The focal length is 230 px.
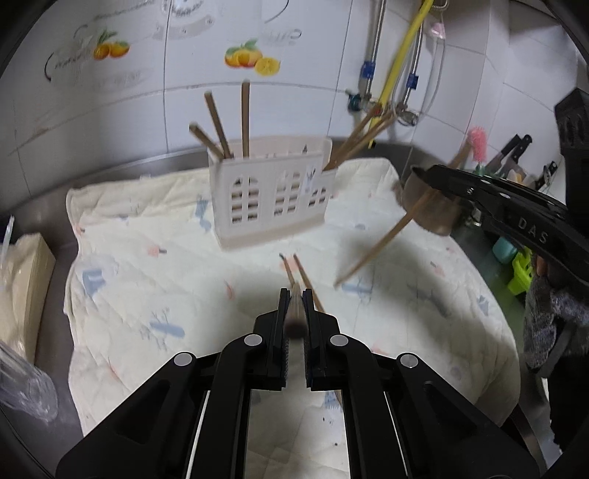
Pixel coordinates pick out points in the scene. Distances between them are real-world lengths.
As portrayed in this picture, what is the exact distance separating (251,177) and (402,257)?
0.933ft

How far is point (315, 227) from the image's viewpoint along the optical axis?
39.8 cm

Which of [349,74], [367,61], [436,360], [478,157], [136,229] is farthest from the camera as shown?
[478,157]

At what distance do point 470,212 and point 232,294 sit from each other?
19.76 inches

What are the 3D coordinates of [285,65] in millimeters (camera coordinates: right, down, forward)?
(-20, -309, 321)

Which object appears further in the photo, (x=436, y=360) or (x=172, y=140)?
(x=172, y=140)

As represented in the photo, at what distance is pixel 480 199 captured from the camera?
0.110m

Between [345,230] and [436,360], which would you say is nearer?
[436,360]

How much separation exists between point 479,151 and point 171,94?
0.702 m

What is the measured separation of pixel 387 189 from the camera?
0.555 m

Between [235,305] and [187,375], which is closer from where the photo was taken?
[187,375]

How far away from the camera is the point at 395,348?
0.241 meters

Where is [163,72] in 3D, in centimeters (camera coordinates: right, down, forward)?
(-20.7, -25.8, 23.5)

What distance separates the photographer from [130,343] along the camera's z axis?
19.2 centimetres

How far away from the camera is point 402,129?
1.811ft

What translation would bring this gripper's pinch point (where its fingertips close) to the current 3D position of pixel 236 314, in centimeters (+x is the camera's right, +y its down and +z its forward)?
(-7.1, 5.7, 12.5)

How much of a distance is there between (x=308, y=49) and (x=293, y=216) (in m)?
0.317

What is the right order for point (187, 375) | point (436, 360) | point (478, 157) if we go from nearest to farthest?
point (187, 375), point (436, 360), point (478, 157)

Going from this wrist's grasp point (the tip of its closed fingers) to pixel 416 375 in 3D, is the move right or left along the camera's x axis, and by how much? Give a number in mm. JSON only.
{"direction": "right", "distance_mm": 36}

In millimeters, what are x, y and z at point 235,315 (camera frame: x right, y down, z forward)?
(-74, 93, 253)

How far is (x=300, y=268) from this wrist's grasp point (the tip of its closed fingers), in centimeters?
19.0

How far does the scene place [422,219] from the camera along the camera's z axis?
441 millimetres

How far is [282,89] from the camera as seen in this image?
35.3cm

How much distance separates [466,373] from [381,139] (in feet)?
1.837

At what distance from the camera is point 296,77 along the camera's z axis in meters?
0.346

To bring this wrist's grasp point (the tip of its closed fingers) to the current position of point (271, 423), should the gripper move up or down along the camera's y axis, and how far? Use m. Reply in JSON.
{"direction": "down", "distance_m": 0.146}

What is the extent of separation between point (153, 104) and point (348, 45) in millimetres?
383
